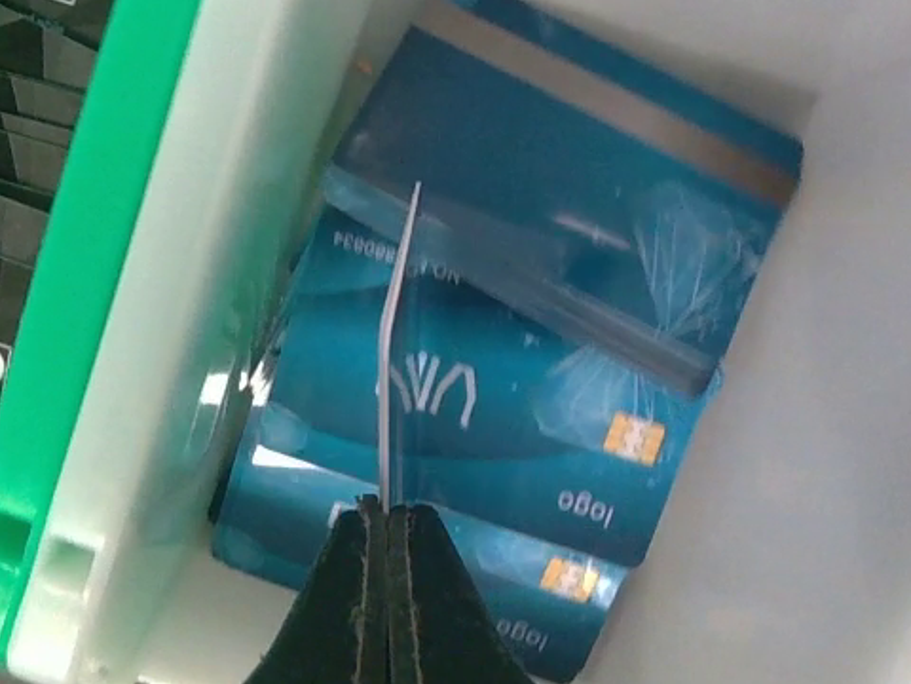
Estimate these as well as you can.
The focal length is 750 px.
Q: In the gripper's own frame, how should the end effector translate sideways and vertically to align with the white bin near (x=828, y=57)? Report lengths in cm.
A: Right: 8.2 cm, up: 5.0 cm.
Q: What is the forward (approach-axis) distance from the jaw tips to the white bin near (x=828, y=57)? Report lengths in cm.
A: Roughly 7.1 cm.
